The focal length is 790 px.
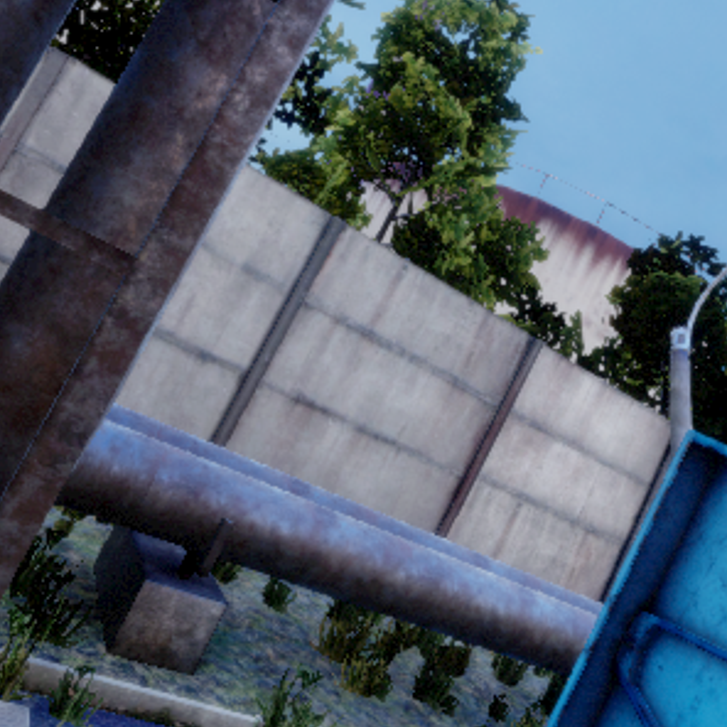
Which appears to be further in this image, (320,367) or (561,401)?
(561,401)

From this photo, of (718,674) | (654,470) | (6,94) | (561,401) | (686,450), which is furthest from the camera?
(654,470)

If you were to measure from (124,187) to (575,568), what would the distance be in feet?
28.9

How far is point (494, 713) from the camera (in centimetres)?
739

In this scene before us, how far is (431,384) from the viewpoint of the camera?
9.10 metres

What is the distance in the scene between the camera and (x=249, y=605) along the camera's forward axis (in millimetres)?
7518

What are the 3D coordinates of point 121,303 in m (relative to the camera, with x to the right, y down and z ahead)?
(-0.77, -0.20, 2.73)

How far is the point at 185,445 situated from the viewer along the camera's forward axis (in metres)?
6.34

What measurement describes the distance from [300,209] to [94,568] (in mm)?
3884

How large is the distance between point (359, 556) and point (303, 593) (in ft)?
10.4

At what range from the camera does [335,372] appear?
342 inches

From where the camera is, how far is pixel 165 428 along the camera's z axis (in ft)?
20.9

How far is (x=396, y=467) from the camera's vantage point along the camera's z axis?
360 inches

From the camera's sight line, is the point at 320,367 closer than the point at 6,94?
No

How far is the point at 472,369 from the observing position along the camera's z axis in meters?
9.24

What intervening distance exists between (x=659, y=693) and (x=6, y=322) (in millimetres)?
3980

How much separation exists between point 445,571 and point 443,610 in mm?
293

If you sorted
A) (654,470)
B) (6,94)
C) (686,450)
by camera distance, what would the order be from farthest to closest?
(654,470)
(686,450)
(6,94)

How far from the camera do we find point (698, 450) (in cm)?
495

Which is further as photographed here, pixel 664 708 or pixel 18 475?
pixel 664 708

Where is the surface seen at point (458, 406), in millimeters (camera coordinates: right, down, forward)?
(1178, 508, 9261)

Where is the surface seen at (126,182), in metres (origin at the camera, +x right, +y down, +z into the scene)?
(-0.88, -0.70, 3.16)

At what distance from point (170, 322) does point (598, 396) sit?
5.43 meters
